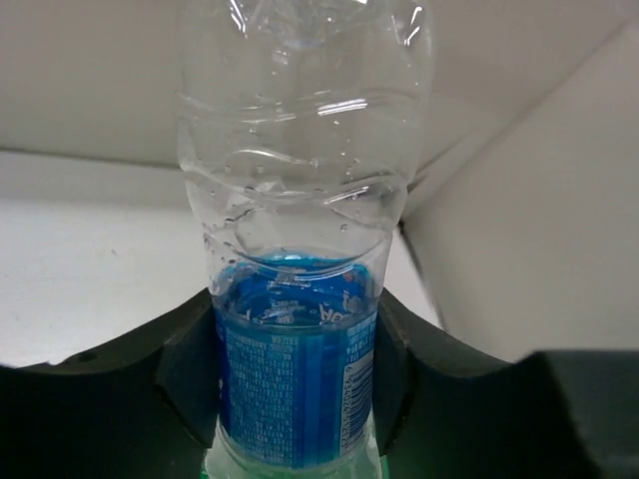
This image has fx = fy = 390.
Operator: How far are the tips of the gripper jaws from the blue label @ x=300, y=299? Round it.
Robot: 4 centimeters
